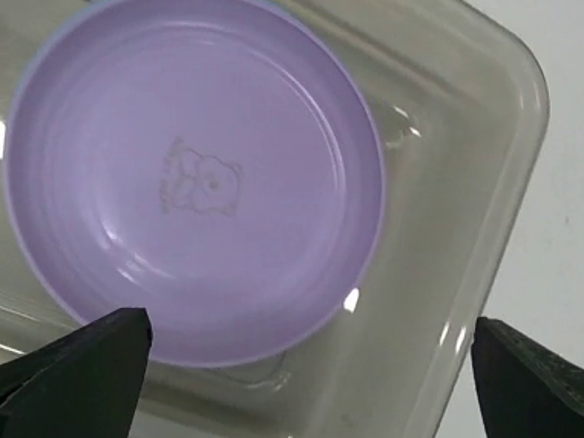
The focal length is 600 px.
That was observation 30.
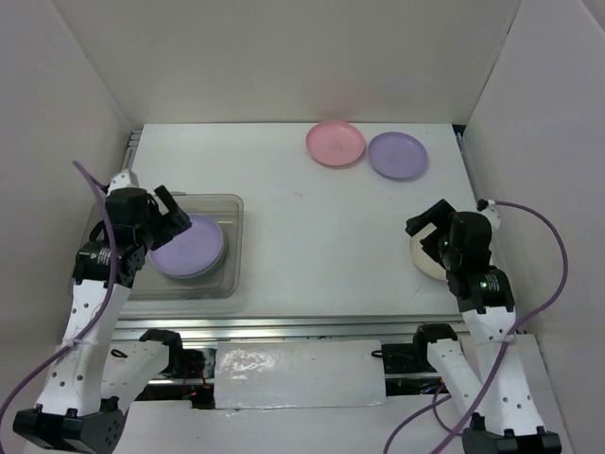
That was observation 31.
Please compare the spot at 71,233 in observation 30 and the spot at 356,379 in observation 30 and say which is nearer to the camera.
The spot at 71,233 in observation 30.
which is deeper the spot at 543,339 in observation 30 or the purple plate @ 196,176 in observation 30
The spot at 543,339 in observation 30.
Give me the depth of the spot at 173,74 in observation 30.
320 mm.
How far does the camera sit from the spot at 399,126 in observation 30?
408 mm.
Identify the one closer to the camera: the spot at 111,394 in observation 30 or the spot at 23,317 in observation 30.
The spot at 111,394 in observation 30.
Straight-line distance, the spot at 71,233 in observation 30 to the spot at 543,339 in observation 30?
336 mm.
